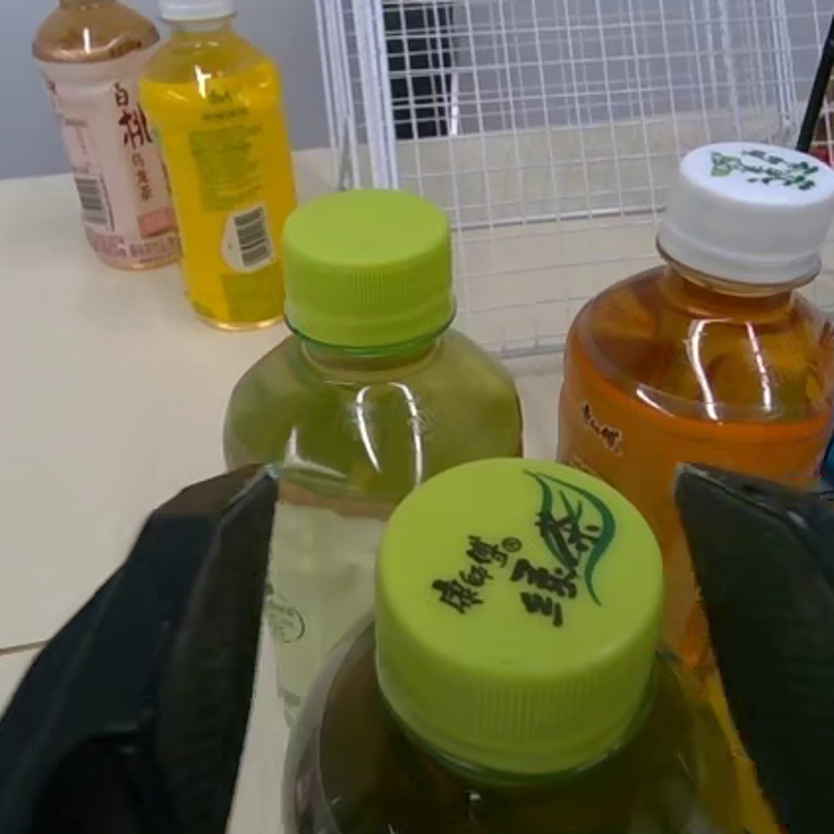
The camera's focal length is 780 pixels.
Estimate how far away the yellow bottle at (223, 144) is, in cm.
34.7
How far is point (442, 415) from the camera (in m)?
0.143
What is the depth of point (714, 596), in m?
0.093
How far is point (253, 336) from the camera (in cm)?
38.4
